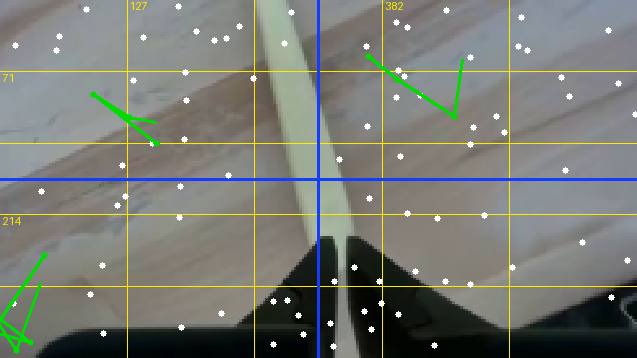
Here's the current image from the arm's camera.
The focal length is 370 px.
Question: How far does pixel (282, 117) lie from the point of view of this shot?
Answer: approx. 13.4 centimeters

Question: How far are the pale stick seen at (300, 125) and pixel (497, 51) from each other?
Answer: approx. 8.1 centimeters

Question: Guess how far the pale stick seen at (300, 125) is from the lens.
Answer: approx. 13.4 centimeters

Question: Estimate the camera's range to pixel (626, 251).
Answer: approx. 19.5 centimeters

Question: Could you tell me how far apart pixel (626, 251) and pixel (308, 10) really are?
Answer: approx. 20.1 centimeters

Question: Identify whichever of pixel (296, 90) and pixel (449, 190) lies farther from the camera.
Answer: pixel (449, 190)

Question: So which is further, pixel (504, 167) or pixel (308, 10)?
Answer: pixel (504, 167)

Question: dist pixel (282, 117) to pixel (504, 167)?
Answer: approx. 10.1 centimeters

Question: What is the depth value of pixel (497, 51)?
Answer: approx. 14.3 centimeters

